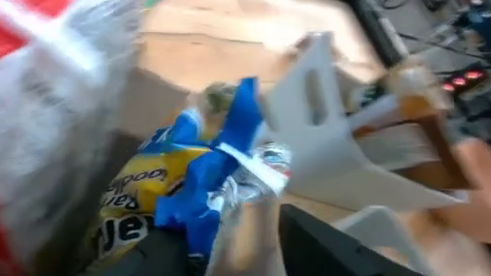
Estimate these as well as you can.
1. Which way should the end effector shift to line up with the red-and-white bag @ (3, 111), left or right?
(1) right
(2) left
(2)
